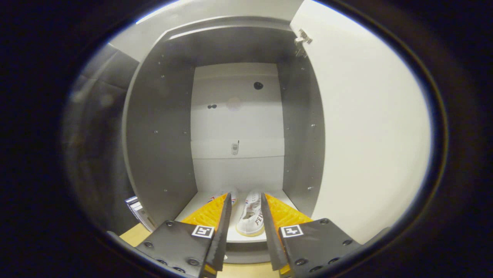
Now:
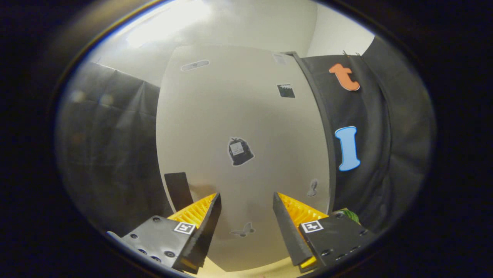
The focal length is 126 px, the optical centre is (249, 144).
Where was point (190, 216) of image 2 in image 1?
on the gripper
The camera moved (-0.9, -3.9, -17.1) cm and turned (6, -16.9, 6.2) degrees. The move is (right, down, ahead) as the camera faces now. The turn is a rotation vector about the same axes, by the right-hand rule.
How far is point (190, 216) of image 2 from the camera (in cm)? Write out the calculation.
In image 1: it moves with the camera, so can't triangulate
Depth ≈ 8.2 cm
